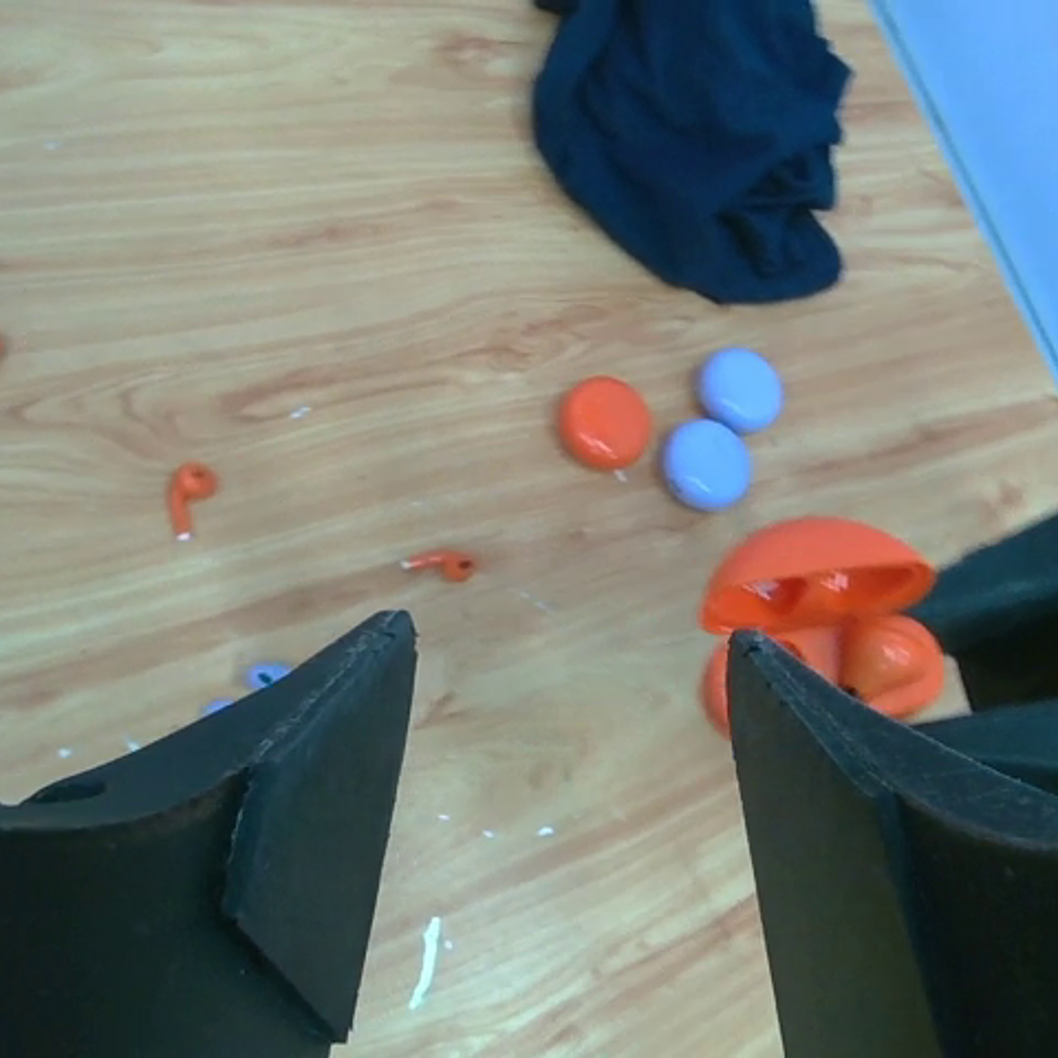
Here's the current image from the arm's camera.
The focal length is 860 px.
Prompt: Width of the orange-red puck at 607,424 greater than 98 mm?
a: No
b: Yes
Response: a

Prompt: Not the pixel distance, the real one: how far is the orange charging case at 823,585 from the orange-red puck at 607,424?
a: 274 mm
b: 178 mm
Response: a

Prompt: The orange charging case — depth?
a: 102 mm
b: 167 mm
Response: b

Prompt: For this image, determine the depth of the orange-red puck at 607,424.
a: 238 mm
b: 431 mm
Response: b

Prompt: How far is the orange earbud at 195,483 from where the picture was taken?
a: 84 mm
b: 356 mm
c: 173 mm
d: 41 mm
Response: b

